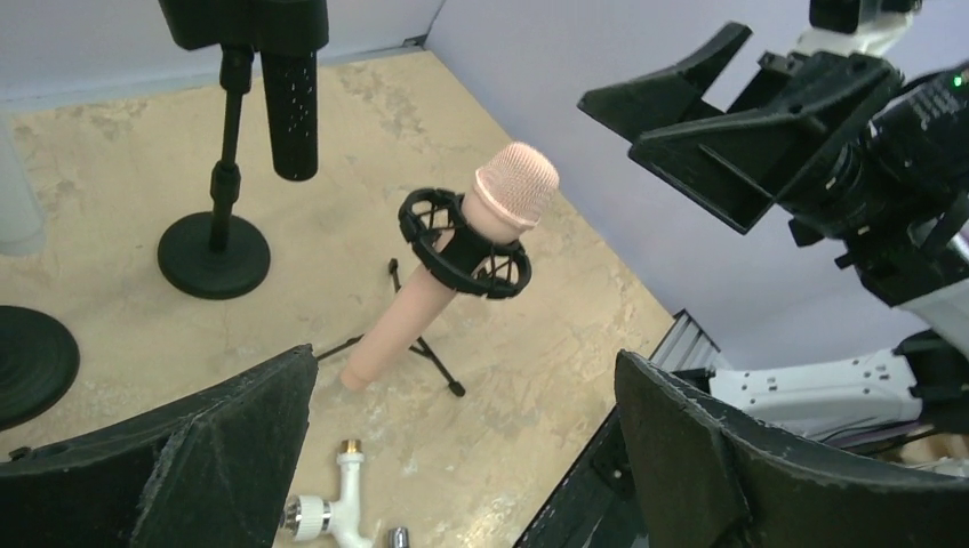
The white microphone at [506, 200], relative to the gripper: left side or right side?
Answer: right
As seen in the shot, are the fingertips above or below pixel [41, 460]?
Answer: above
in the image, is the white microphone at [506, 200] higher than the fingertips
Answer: yes
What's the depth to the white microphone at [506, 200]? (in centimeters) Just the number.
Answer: 28.5
